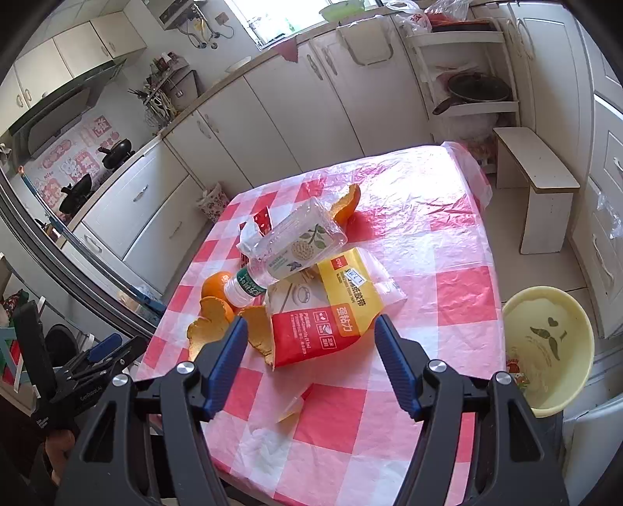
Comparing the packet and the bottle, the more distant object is the bottle.
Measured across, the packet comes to 12.9 centimeters.
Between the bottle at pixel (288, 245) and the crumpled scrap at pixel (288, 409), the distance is 16.1 centimeters.
